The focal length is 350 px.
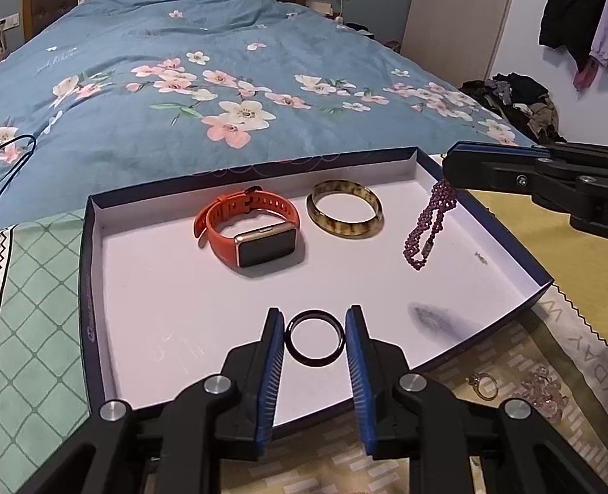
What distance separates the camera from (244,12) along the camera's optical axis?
132.0cm

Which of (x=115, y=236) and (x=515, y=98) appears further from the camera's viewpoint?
(x=515, y=98)

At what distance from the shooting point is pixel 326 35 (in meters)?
1.150

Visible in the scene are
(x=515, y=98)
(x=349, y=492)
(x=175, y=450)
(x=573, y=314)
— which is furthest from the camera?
(x=515, y=98)

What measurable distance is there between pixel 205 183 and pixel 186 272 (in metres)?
0.072

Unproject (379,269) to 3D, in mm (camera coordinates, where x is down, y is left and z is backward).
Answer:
(16, -53, -242)

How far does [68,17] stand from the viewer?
1.114 meters

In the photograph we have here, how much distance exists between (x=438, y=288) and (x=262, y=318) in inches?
4.93

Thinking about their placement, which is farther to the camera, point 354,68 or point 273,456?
point 354,68

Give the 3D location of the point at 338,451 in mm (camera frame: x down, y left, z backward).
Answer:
(103, -16, -152)

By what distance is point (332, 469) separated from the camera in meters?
0.146

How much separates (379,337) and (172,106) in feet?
1.493

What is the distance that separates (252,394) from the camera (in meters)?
0.079

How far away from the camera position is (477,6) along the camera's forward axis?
5.009 ft

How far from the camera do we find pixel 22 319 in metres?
0.169

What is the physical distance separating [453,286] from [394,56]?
1083 mm

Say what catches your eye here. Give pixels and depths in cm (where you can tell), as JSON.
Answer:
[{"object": "small ring", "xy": [482, 383]}, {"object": "white tray", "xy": [162, 283], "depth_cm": 21.0}, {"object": "clear bead bracelet", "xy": [542, 388]}, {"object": "orange smartwatch", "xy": [250, 230]}, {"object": "bed", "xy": [174, 91], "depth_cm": 51.9}, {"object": "tortoiseshell bangle", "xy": [345, 217]}]

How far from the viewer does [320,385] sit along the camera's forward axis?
0.178 m
